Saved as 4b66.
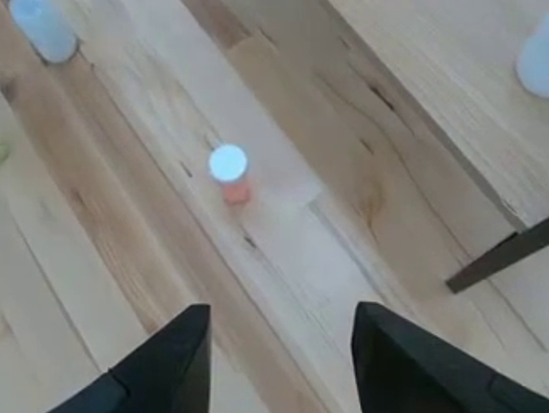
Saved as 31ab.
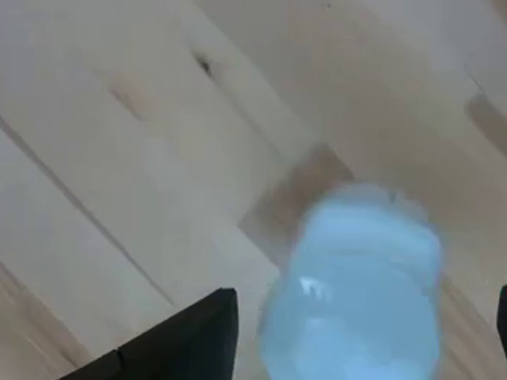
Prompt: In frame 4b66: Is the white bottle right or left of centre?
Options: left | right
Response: left

